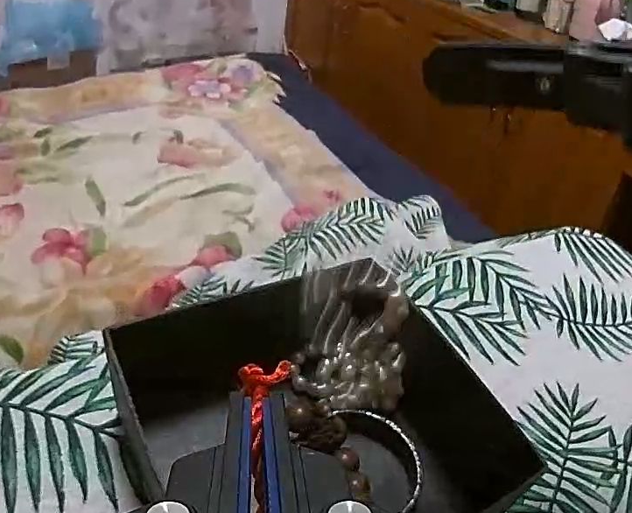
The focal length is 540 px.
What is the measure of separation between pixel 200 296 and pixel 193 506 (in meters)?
0.589

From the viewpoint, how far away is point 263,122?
45.10 inches

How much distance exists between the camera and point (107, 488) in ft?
0.652

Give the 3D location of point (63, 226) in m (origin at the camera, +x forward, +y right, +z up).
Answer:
(0.770, -0.389, 0.049)

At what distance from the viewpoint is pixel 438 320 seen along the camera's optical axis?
31.0 cm

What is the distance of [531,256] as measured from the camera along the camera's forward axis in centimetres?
37.8

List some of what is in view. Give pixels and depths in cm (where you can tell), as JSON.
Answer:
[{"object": "silver bangle", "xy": [415, 457]}, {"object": "open black box", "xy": [468, 407], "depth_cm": 21.0}, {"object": "floral bedspread", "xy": [13, 213], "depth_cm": 78.1}, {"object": "red cord", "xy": [258, 381]}, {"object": "pearl necklace", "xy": [346, 319]}]

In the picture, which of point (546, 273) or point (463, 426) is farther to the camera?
point (546, 273)

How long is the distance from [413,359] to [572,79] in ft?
0.494

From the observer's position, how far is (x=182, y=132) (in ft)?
3.484

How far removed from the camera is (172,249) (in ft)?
2.473

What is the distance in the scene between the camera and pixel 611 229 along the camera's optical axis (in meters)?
1.235

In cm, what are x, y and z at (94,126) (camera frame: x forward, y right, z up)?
(104.1, -45.8, 27.8)

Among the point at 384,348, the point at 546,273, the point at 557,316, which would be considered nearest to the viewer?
the point at 384,348

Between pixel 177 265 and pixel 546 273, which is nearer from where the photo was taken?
pixel 546 273

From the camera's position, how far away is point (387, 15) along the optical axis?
5.393 ft

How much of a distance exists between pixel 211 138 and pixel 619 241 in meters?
1.079

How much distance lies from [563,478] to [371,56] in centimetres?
173.2
